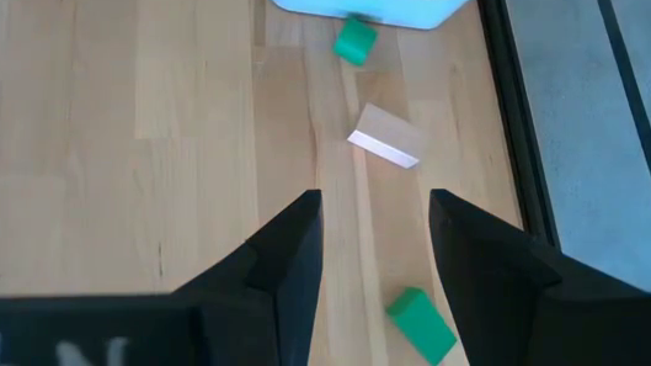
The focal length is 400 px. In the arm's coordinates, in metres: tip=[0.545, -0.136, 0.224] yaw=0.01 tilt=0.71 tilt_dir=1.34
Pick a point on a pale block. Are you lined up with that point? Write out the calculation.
Pale block: at (383, 136)
Spot straight below the gripper: (299, 251)
Offset right in the picture ≈ 0.063 m
Offset up in the picture ≈ 0.092 m
Picture right, in the arm's axes = (cos(yaw), sin(yaw)) = (cos(0.01), sin(0.01)) = (1.000, 0.010)
Picture up, in the arm's axes = (-sin(yaw), cos(yaw)) = (-0.010, 1.000)
Move = offset right × picture right + offset up × picture up = 0.063 × (1.000, 0.010) + 0.092 × (-0.010, 1.000) = (0.062, 0.093) m
New position = tip + move = (0.545, -0.136) + (0.062, 0.093) = (0.607, -0.043) m
Length of the move = √(0.062² + 0.093²) = 0.112 m
Lined up (within 0.02 m)? 0.112 ≥ 0.02, so no
